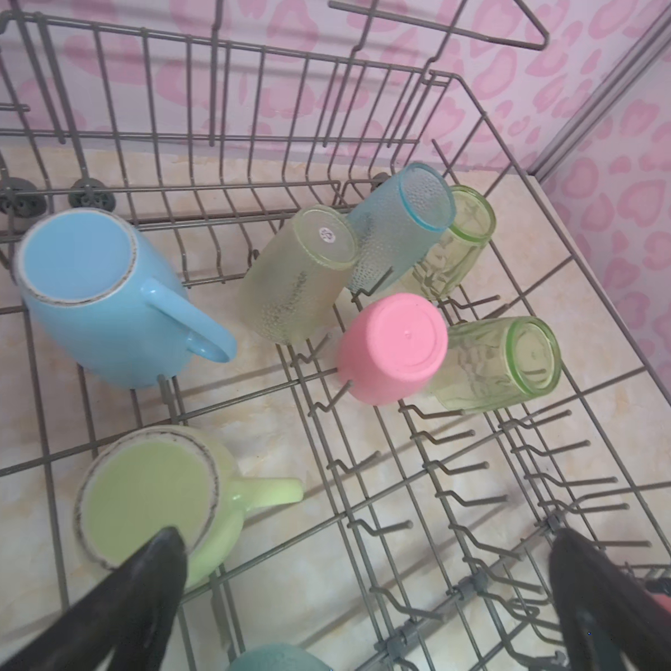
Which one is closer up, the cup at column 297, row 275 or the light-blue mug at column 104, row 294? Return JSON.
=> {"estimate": "light-blue mug"}
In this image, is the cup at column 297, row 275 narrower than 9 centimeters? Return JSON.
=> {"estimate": true}
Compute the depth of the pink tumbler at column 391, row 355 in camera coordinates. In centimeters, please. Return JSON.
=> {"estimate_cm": 25.1}
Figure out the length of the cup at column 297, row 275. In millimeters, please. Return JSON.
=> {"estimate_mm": 114}
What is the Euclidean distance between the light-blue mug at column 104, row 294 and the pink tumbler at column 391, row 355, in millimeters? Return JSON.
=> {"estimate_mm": 166}
